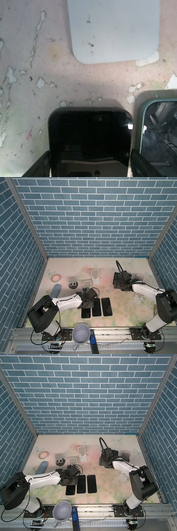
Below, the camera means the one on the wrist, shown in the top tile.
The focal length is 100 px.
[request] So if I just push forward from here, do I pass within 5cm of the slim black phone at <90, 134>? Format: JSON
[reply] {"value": true}
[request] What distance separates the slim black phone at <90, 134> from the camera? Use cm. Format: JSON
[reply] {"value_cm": 8.4}
